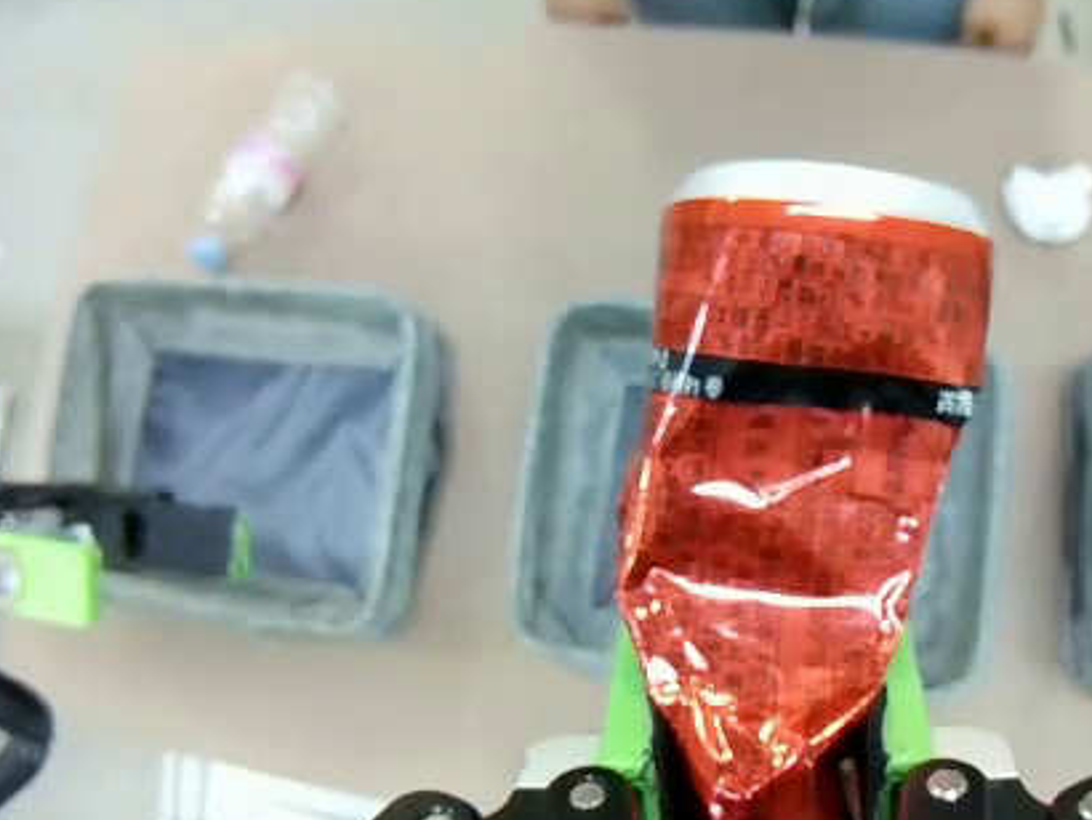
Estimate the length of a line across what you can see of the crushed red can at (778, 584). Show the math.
Actual size: about 4.1 cm
Edges: (622, 562), (910, 604)
Apparent size = sqrt((910 - 622)^2 + (604 - 562)^2) = 291 px
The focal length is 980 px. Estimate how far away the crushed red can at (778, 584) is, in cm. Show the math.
Depth = focal length * actual size / apparent size = 980 * 4.1 / 291 = 13.8 cm
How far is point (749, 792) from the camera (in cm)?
12.9
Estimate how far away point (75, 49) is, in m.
1.860
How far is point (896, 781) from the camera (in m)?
0.120
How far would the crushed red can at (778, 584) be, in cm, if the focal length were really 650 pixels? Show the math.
Depth = focal length * actual size / apparent size = 650 * 4.1 / 291 = 9.2 cm
